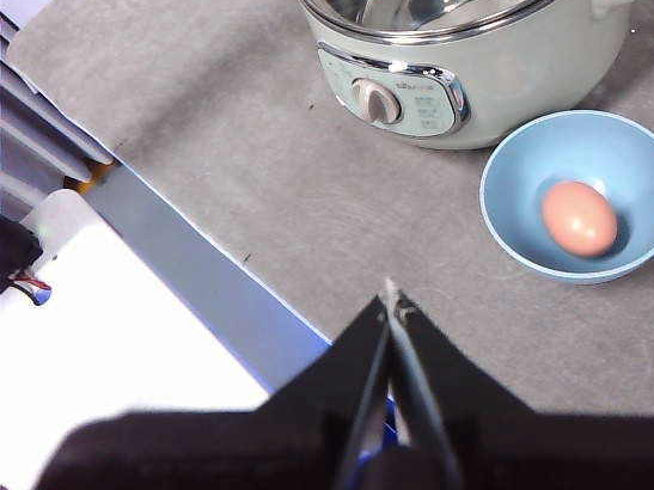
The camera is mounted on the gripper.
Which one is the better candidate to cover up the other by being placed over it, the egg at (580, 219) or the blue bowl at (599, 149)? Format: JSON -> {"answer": "the blue bowl"}
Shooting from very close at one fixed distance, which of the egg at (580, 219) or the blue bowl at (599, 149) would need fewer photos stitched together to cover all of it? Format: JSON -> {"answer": "the egg"}
